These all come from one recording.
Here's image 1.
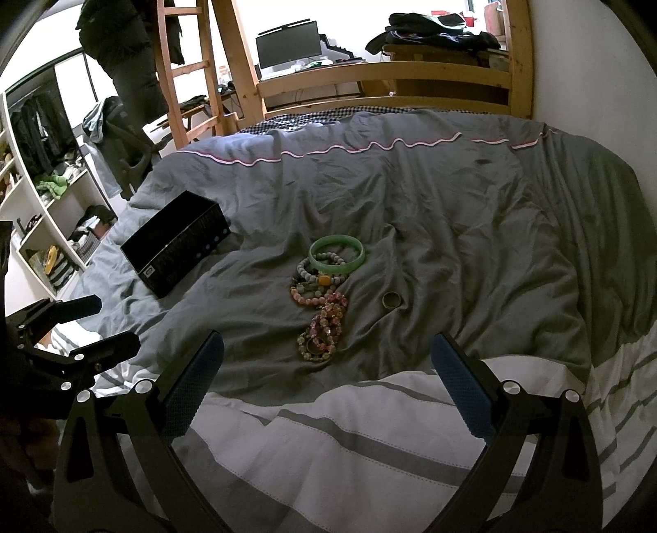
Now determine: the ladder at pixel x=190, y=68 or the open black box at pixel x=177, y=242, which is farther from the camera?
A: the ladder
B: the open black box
A: the ladder
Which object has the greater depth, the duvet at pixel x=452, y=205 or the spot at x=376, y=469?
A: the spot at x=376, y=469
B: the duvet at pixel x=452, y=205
B: the duvet at pixel x=452, y=205
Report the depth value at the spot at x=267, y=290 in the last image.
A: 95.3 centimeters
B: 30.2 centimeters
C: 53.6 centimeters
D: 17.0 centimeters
B: 30.2 centimeters
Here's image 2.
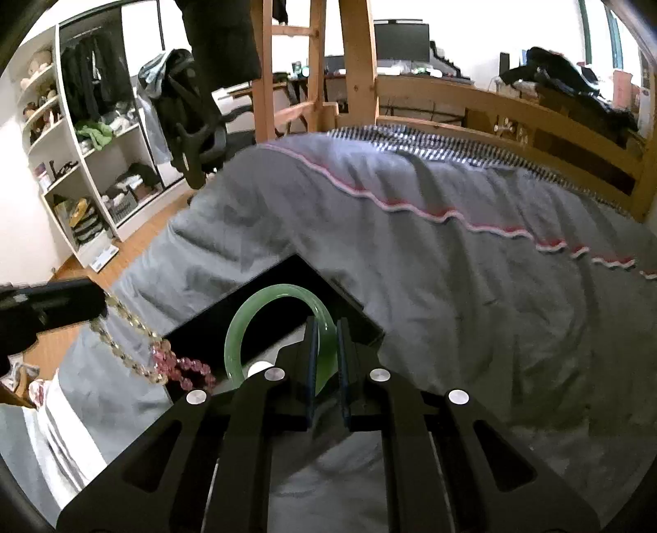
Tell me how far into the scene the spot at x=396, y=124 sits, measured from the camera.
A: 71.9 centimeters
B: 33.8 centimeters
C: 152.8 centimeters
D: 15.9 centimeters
A: 71.9 centimeters
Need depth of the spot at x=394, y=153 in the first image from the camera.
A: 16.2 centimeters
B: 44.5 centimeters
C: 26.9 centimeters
B: 44.5 centimeters
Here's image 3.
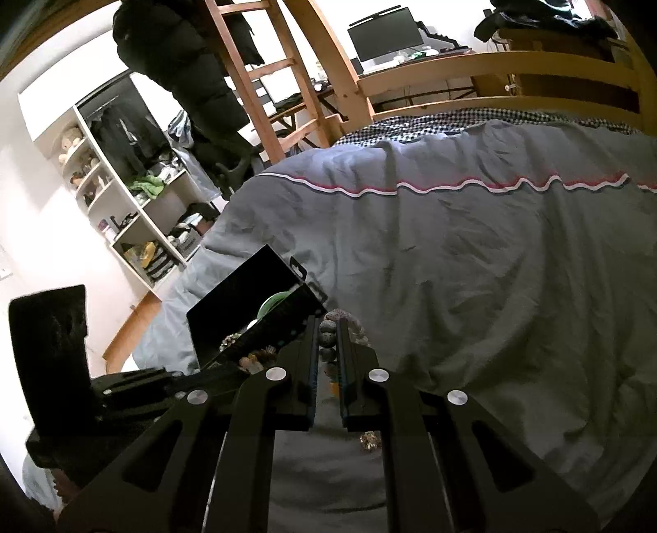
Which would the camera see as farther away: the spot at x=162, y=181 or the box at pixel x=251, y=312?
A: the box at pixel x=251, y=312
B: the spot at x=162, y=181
B: the spot at x=162, y=181
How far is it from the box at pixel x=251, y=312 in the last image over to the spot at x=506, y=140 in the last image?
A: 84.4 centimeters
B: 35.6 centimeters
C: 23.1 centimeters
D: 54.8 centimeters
D: 54.8 centimeters
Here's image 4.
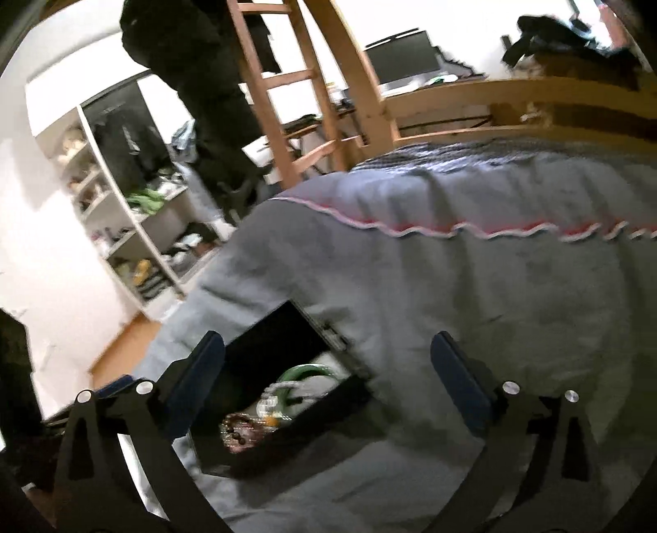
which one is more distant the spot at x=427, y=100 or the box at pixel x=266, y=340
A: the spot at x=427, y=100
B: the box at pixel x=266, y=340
A: the spot at x=427, y=100
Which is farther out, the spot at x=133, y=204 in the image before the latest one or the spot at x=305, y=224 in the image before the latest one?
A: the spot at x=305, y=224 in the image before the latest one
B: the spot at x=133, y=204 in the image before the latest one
B: the spot at x=133, y=204 in the image before the latest one
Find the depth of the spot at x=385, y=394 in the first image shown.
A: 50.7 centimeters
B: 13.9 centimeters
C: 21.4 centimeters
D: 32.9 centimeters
B: 13.9 centimeters
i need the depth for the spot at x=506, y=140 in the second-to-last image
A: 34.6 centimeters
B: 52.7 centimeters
A: 34.6 centimeters
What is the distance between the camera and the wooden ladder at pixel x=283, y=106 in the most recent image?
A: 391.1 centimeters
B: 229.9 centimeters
B: 229.9 centimeters
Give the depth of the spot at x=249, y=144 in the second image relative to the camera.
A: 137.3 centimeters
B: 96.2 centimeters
A: 137.3 centimeters
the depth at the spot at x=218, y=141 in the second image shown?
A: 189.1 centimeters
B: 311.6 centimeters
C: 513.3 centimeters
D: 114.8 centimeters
D: 114.8 centimeters
